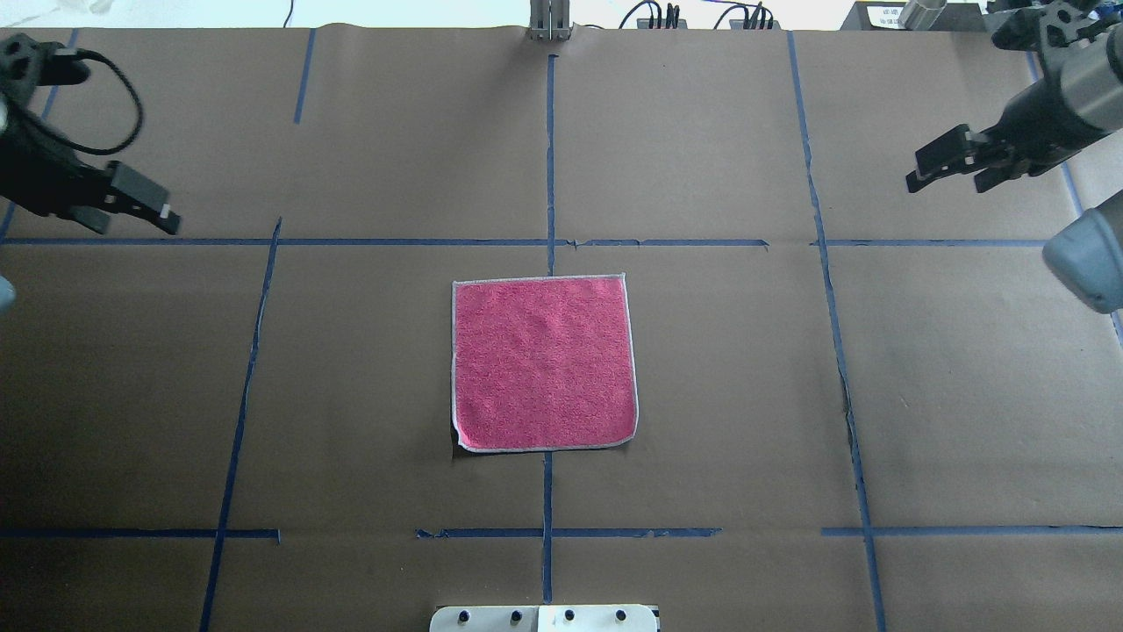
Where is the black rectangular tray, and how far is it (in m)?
(863, 16), 1.105 m
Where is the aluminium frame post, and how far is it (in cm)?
(549, 20), 99.2 cm
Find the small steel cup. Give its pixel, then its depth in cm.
(916, 15), 107.7 cm
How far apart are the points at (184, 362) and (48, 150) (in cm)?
37.2
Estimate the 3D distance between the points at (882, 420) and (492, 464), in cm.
51.5
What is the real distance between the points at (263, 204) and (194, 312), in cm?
18.4
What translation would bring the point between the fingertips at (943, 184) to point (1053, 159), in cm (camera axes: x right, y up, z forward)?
2.1, -0.4, -13.0
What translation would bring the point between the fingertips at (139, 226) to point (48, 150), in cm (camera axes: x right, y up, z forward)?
1.7, 4.5, -13.6
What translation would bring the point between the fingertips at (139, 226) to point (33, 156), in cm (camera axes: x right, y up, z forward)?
1.2, 3.7, -14.5
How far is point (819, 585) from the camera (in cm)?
73.6
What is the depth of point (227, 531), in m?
0.754
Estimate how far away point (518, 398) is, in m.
0.813
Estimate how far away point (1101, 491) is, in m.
0.786
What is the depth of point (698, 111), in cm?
98.4
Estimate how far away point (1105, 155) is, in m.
0.955
